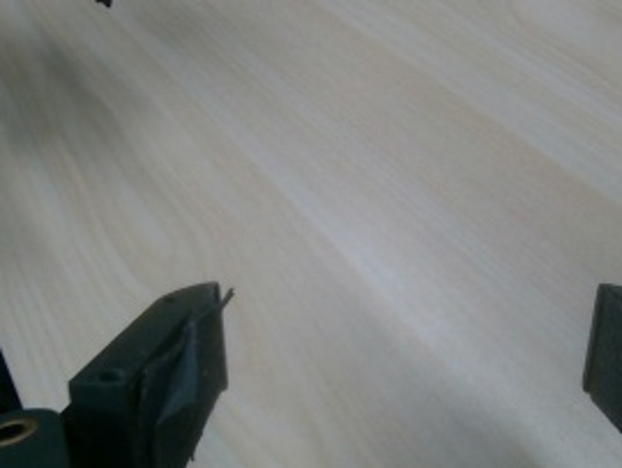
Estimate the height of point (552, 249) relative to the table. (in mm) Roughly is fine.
0
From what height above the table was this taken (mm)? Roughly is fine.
141
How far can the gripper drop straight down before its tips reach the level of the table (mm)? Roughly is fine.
40
